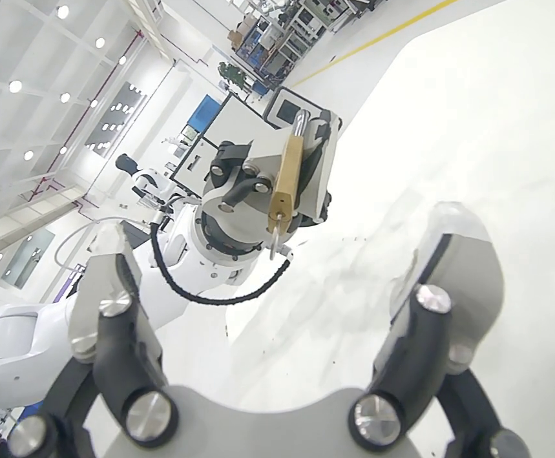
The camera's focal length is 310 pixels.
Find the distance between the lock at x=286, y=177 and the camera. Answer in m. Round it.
around 0.17 metres
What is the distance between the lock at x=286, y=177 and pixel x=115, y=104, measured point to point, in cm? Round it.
around 606 centimetres
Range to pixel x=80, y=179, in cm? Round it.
around 515 centimetres
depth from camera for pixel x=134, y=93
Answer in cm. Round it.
around 511 centimetres
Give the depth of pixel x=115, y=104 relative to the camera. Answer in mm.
around 5057 millimetres
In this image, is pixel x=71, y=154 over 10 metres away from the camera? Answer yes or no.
no
